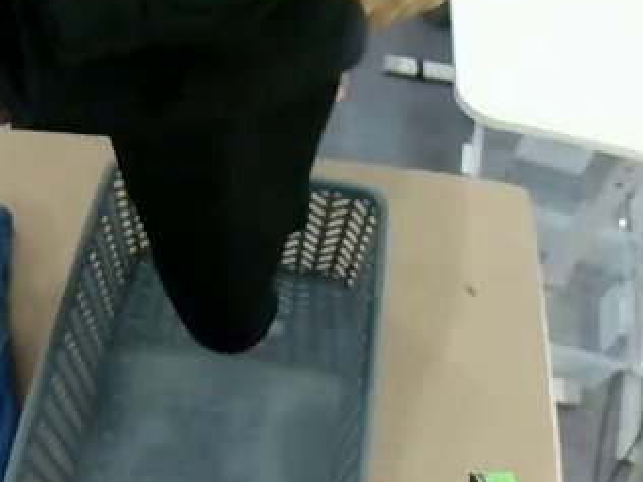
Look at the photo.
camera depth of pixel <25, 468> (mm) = 431
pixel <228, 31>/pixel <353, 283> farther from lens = pixel <353, 283>
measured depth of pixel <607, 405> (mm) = 1655
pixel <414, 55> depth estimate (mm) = 2240
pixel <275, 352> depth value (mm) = 619
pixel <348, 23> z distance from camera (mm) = 278
